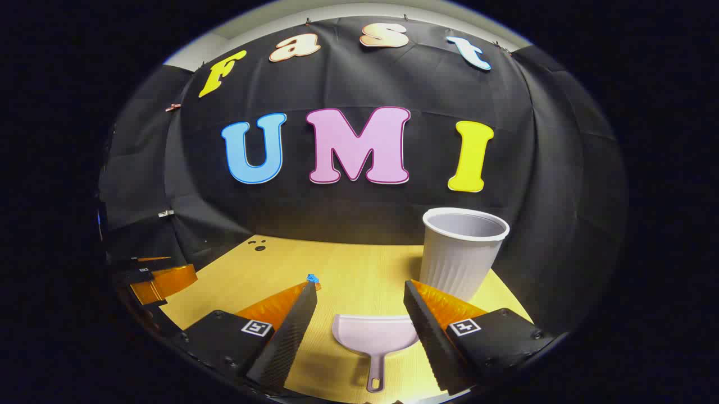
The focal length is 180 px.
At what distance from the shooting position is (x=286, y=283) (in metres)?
0.491

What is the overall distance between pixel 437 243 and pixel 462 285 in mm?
136

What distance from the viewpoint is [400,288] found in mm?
484

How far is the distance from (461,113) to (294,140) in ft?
2.229

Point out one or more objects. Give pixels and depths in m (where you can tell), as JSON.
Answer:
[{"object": "dustpan", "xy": [375, 335], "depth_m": 0.300}, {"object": "trash", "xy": [312, 279]}, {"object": "garbage bin", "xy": [462, 247], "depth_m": 0.313}]

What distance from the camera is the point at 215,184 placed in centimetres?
66.9

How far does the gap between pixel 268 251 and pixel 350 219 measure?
397 mm

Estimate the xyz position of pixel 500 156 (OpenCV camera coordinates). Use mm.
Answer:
(609, -249, 582)

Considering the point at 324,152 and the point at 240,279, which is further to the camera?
the point at 324,152

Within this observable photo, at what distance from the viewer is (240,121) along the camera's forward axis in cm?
58.0

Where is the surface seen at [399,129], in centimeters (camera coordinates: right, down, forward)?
(14.2, -32.3, 59.7)

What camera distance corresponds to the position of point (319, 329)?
0.319 metres

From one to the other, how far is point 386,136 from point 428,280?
1.817ft

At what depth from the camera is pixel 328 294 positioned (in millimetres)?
459

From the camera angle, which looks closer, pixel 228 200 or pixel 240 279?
pixel 240 279

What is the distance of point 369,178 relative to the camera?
67.6cm

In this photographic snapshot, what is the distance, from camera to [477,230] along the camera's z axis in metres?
0.465

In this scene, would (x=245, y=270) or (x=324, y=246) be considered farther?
(x=324, y=246)
